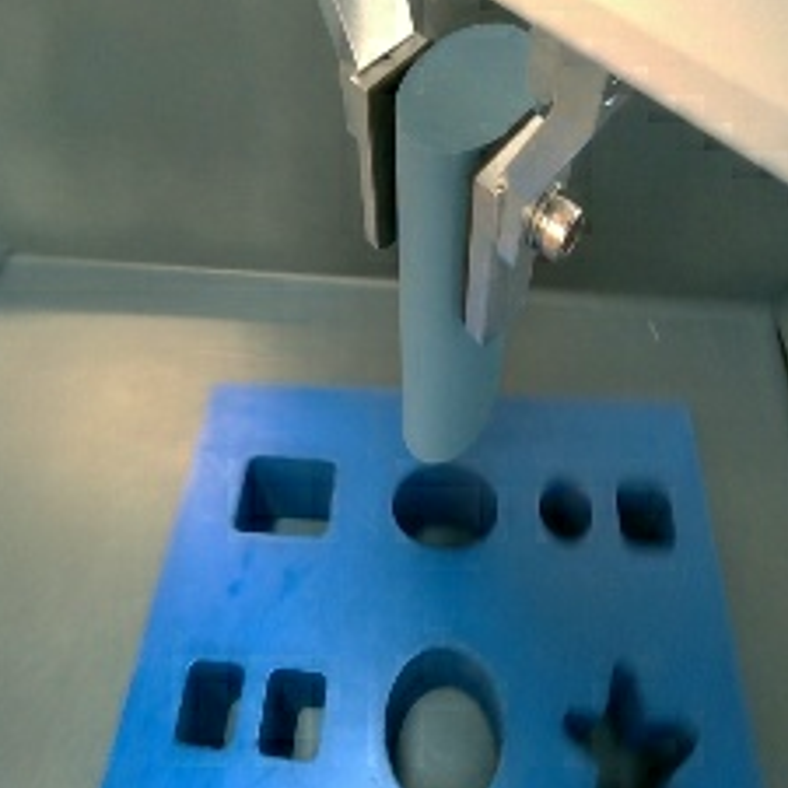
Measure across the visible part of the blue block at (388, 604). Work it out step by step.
True size ~ 22.7 cm
Edges: (155, 604), (723, 604)
Size in the image = 723 - 155 = 568 px
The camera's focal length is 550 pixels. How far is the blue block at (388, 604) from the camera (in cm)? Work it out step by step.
Distance from the camera = focal length * true size / size in the image = 550 * 22.7 / 568 = 22.0 cm
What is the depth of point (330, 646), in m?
0.21
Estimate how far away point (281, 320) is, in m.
0.36
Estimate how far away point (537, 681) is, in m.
0.20
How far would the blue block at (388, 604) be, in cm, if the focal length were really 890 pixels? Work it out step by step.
Distance from the camera = focal length * true size / size in the image = 890 * 22.7 / 568 = 35.6 cm
